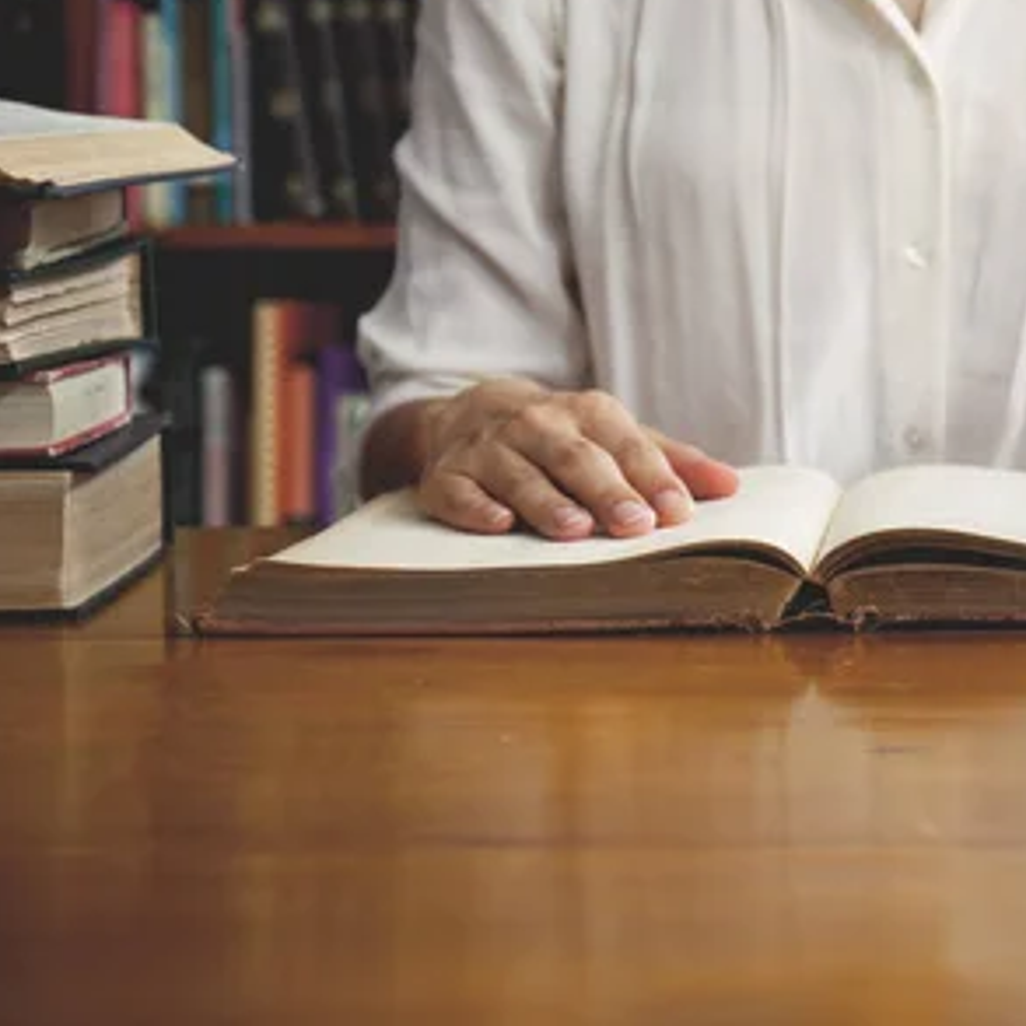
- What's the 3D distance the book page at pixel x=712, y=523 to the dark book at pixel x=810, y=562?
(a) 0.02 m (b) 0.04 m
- b
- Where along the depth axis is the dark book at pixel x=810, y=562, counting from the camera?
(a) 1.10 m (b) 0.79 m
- a
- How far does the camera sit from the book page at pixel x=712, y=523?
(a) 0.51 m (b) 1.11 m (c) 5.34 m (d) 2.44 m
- b
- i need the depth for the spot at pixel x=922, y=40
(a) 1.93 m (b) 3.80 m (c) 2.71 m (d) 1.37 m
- d
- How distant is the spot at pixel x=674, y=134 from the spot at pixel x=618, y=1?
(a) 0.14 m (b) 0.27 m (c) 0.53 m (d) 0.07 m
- d
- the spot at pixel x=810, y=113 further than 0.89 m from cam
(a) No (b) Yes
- b
